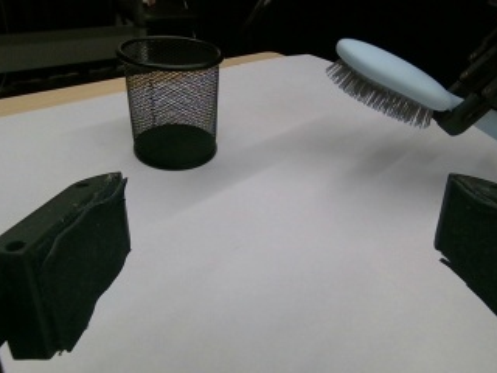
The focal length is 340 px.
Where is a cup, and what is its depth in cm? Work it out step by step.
Location: (177, 131)
Endpoints: (169, 36), (169, 168)
Size in the image = 168 - 36 = 132 px
Physical size ~ 12.6 cm
Distance from the camera = focal length * physical size / size in the image = 340 * 12.6 / 132 = 32.5 cm
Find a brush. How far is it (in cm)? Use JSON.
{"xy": [373, 75], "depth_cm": 28.6}
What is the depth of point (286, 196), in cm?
30.6
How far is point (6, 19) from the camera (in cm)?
144.0
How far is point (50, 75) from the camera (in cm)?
187.5
